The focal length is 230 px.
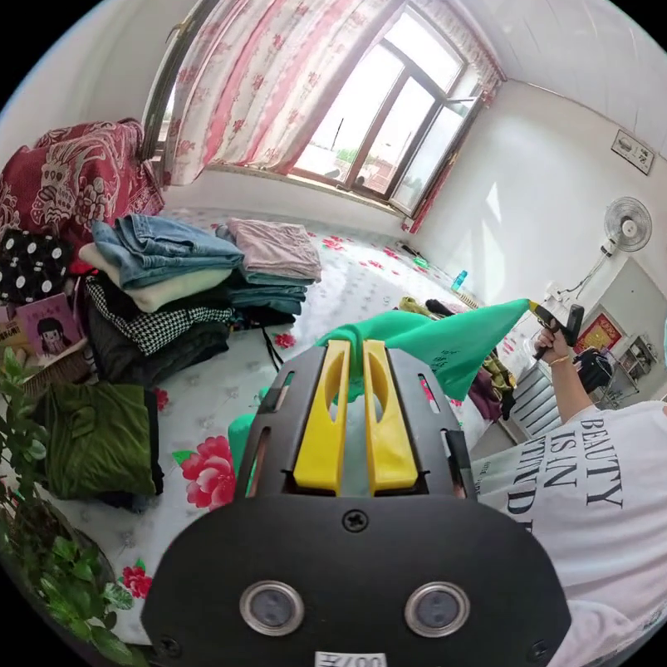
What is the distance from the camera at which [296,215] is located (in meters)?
1.947

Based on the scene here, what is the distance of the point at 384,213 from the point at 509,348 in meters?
1.909

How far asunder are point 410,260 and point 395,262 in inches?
16.87

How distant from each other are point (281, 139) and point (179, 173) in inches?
32.64

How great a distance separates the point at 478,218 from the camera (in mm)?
2093

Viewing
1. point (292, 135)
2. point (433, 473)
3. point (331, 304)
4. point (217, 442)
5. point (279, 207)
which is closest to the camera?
point (433, 473)

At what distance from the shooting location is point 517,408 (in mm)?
1944

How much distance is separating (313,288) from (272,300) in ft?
1.539

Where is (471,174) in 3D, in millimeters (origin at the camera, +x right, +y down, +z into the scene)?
(1510, -1846, 1991)

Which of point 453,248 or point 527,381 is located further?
point 453,248

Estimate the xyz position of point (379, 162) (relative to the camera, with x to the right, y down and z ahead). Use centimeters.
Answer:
(45.6, -190.2, 215.5)

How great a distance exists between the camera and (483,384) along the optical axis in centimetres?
99.6

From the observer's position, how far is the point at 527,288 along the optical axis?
6.013 feet

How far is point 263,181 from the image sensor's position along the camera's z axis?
1577mm

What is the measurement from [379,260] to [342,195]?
2.362ft

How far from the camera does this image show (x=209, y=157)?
1.157 meters

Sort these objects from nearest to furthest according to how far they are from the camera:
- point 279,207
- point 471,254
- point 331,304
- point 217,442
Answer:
1. point 217,442
2. point 331,304
3. point 279,207
4. point 471,254

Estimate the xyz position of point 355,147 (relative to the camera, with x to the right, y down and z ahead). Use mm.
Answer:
(173, -1865, 1906)

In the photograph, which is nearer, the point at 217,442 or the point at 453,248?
the point at 217,442

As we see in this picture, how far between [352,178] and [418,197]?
2.476ft

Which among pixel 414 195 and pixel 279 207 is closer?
pixel 279 207

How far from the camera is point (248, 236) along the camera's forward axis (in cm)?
72.3

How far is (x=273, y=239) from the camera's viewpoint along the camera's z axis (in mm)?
799
